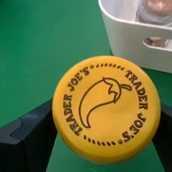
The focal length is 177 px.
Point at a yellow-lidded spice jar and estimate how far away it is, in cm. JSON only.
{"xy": [106, 108], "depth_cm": 7.4}
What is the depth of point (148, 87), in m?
0.076
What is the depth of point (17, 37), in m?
0.237
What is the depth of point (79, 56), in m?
0.212
